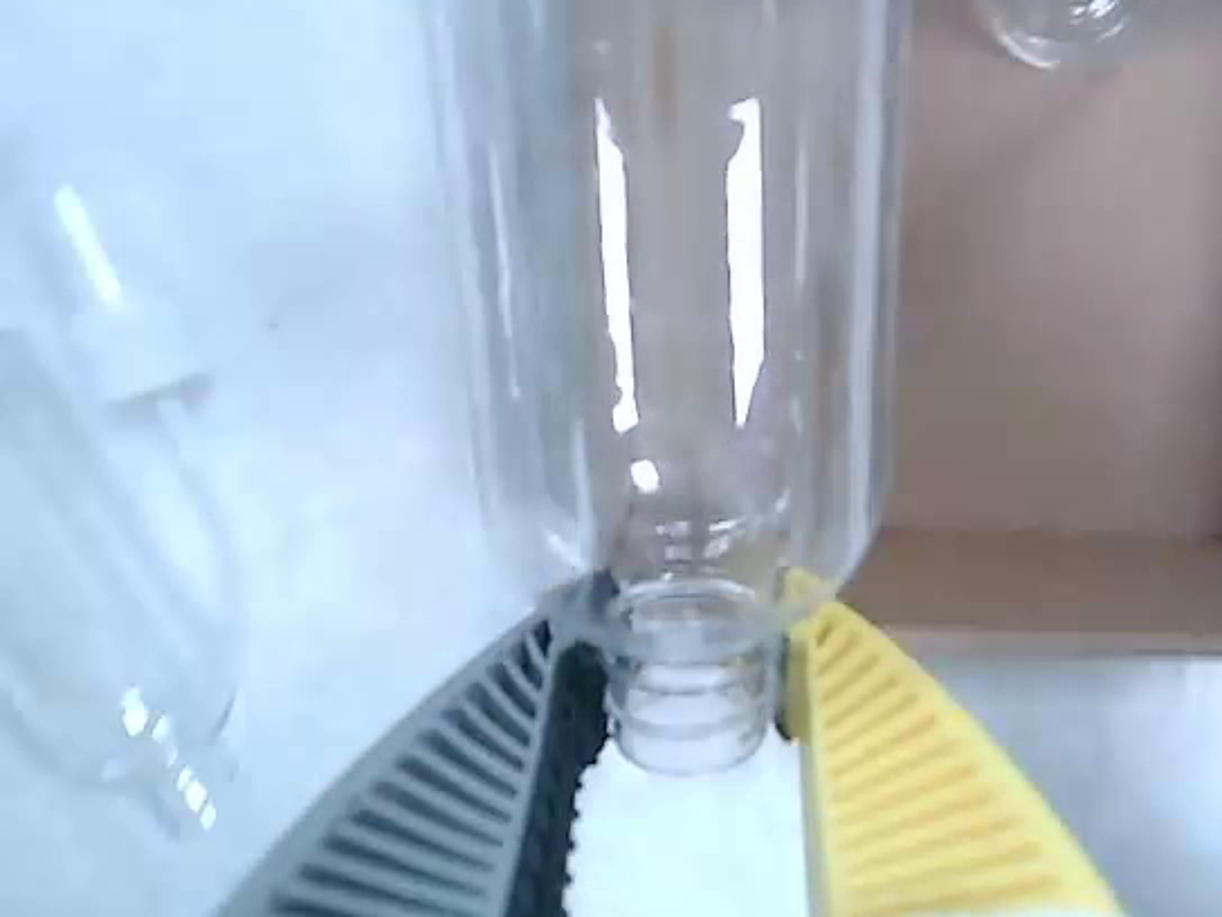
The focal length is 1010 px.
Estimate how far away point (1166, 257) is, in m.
0.224
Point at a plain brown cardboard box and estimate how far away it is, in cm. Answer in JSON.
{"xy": [1164, 419], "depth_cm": 23.2}
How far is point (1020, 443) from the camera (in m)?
0.233
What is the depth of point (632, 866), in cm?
25.7
